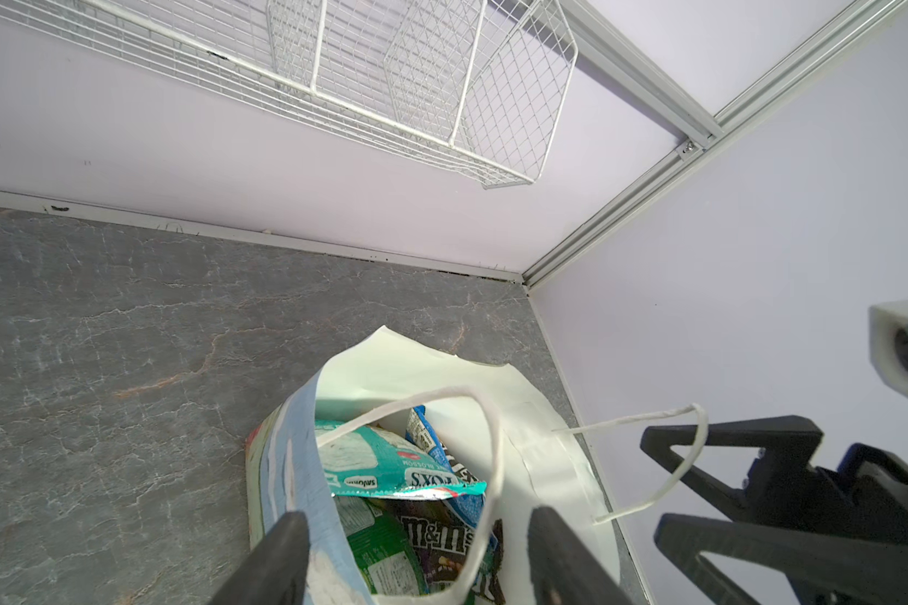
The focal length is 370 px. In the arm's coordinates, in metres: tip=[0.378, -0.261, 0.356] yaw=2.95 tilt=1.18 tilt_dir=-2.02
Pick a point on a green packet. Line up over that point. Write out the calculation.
Green packet: pixel (375, 465)
Where the gripper would land: (213, 590)
Gap right in the picture ≈ 0.058 m
Gap up in the picture ≈ 0.061 m
Picture right, in the arm's axes = (cos(yaw), sin(yaw)) = (cos(2.95), sin(2.95)) = (-0.982, 0.190)
Picture up, in the arm's axes = (-sin(yaw), cos(yaw)) = (-0.190, -0.982)
Move = gap right × picture right + gap up × picture up = 0.058 × (-0.982, 0.190) + 0.061 × (-0.190, -0.982) = (-0.069, -0.049) m
Target = tip + move = (0.378, -0.261) + (-0.069, -0.049) = (0.309, -0.310) m
Length of the move = √((-0.069)² + (-0.049)²) = 0.085 m
Lined up to begin with (within 0.02 m)? 0.085 ≥ 0.02, so no
